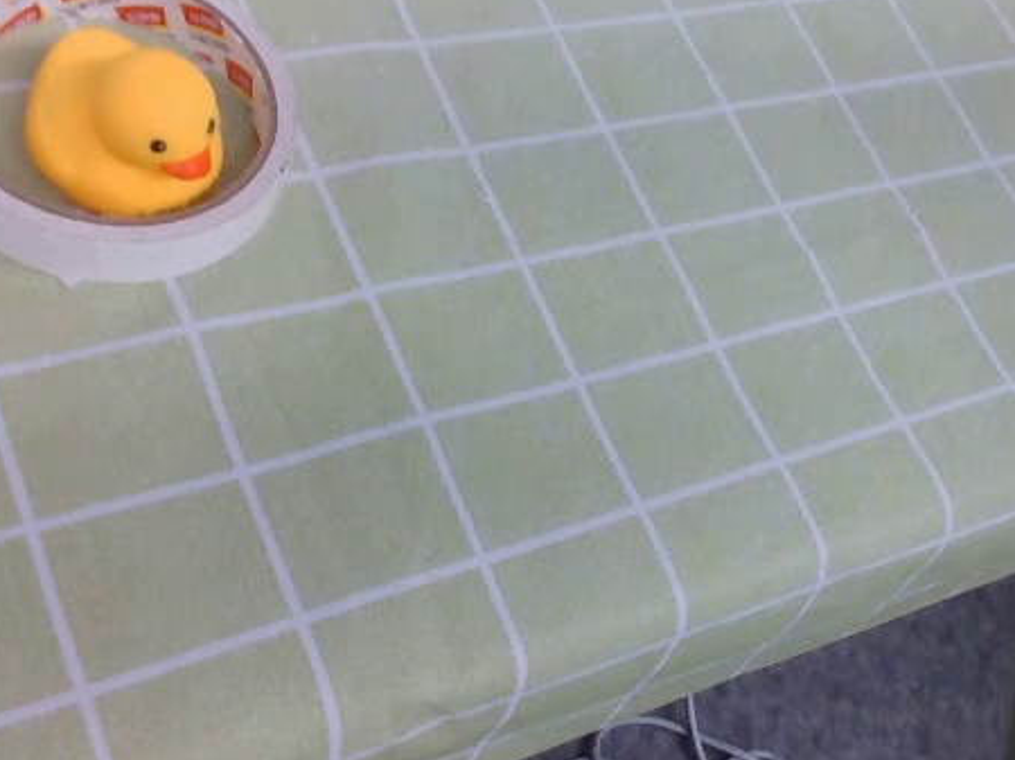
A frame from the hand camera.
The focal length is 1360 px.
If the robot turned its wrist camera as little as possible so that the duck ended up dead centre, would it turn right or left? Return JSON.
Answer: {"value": "left"}
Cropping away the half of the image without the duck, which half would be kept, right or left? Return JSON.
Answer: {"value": "left"}
